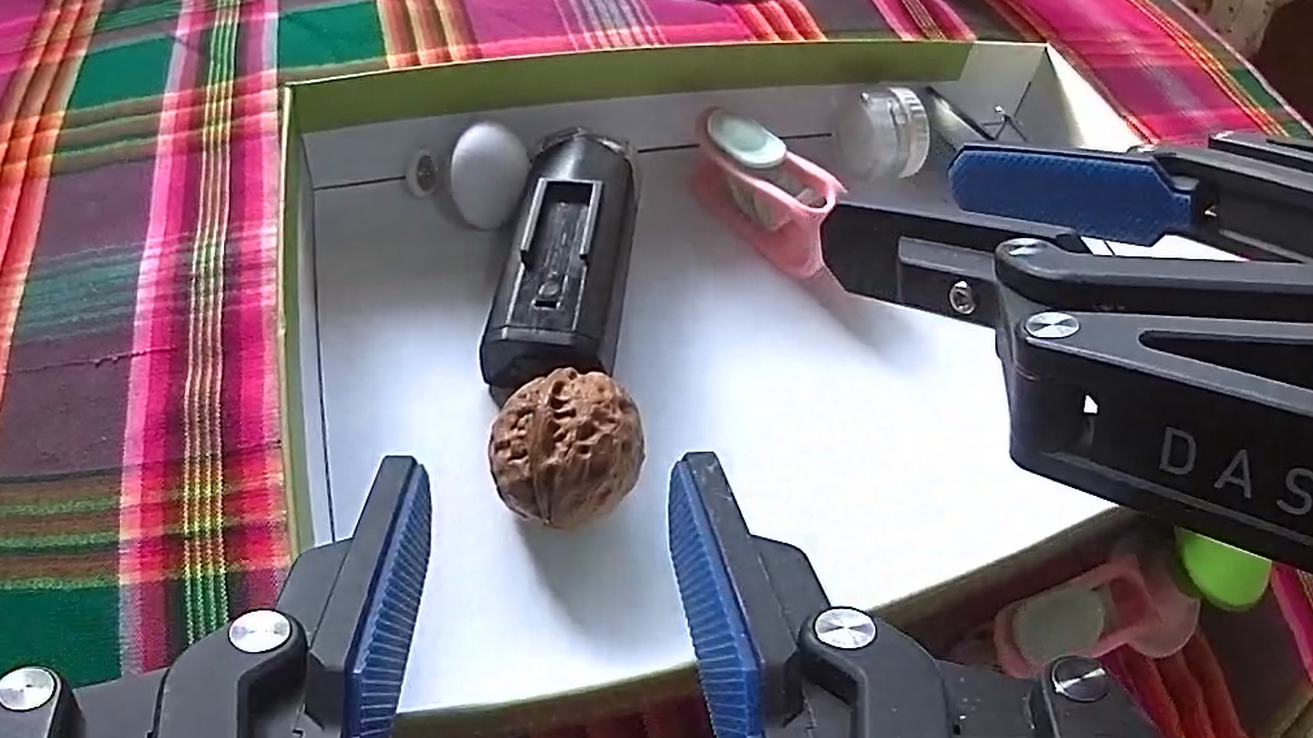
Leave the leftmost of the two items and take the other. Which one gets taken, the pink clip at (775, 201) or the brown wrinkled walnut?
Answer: the pink clip
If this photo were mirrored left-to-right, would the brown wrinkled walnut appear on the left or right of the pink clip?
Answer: right
